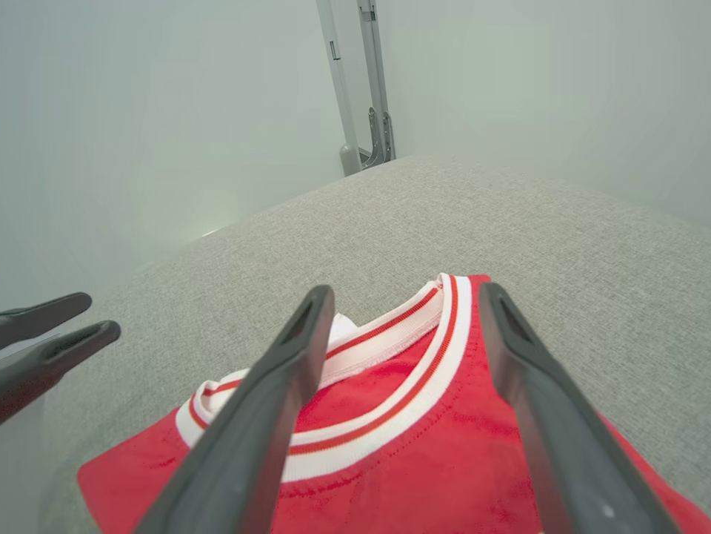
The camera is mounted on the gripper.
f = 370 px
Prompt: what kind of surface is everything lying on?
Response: grey, fabric-like surface

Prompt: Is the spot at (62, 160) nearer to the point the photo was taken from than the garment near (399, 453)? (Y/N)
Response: N

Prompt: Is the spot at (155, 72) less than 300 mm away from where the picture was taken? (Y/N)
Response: N

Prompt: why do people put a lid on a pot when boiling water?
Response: The lid traps heat, so the water boils faster.

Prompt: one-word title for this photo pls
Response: Shirt

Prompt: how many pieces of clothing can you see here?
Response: just one

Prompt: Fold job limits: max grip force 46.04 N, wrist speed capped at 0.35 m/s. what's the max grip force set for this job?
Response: The max grip force is 46.04 N.

